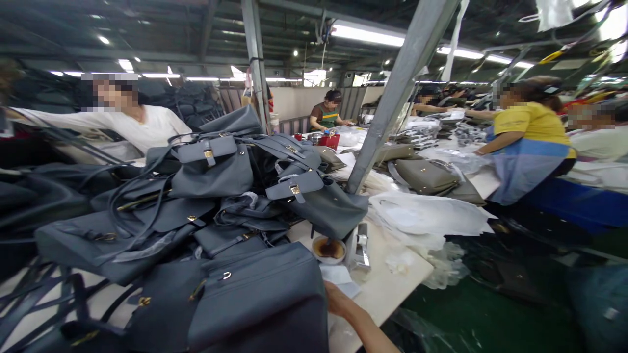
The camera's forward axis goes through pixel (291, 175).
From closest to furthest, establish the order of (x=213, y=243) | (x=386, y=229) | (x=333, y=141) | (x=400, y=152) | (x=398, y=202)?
(x=213, y=243)
(x=386, y=229)
(x=398, y=202)
(x=400, y=152)
(x=333, y=141)

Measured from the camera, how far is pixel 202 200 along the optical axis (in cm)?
62.4

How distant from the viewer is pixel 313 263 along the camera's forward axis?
0.32 metres

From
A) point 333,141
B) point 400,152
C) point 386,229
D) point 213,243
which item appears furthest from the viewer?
point 333,141

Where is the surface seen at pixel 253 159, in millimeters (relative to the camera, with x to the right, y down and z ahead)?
(-152, -84, 621)

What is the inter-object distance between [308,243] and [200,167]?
1.791ft

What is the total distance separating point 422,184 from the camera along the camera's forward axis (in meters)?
0.80

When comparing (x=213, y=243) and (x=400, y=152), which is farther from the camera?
(x=400, y=152)

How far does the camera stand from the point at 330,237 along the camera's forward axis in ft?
1.80

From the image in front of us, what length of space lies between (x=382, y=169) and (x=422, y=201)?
40.4cm

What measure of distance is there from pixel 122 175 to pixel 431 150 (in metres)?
2.11

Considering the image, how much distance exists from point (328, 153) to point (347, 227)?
55.6 centimetres

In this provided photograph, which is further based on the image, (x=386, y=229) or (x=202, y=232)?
(x=386, y=229)

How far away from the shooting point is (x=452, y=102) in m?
2.53

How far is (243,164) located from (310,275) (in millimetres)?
444

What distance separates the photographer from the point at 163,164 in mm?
664

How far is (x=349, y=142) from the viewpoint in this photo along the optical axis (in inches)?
60.41

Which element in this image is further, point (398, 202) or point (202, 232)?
point (398, 202)

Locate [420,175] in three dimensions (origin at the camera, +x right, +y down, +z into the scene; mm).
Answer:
(684, 0, 816)

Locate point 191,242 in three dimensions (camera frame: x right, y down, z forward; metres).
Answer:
(-0.314, 0.283, 0.485)

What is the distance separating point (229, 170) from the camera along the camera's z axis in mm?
523

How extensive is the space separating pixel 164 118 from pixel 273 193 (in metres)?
1.30

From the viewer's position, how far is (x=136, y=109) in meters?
1.02
